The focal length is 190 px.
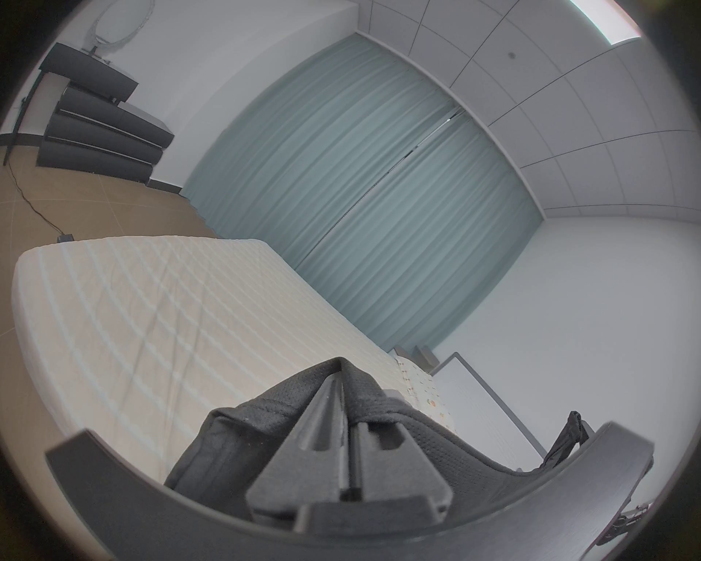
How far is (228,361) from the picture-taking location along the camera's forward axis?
427 millimetres

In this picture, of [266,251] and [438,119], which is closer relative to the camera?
[266,251]

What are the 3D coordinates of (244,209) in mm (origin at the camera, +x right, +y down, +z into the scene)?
(-1047, -702, 1657)

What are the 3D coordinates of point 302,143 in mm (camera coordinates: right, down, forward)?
(-453, -1310, 1537)

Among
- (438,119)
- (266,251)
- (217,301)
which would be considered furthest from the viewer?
(438,119)

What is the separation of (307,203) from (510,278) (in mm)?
2269

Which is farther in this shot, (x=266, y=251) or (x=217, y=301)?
(x=266, y=251)

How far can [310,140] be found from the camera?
60.40 inches

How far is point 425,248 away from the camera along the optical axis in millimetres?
1744

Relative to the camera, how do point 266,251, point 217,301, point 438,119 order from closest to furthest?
point 217,301 < point 266,251 < point 438,119

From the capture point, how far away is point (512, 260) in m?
1.78

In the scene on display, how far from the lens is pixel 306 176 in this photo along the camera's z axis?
1.60m

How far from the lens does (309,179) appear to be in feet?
5.29

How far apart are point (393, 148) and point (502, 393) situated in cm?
225.4

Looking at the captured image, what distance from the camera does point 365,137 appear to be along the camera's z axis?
5.030 ft

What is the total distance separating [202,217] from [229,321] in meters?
1.84

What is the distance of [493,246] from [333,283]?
177.6 centimetres

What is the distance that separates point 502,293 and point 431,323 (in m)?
0.85

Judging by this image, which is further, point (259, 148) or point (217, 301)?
point (259, 148)

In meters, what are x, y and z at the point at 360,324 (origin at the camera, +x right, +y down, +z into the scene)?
(0.111, 0.442, 1.887)

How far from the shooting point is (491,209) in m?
1.67

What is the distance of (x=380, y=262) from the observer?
5.798 feet

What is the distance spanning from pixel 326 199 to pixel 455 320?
1.85m
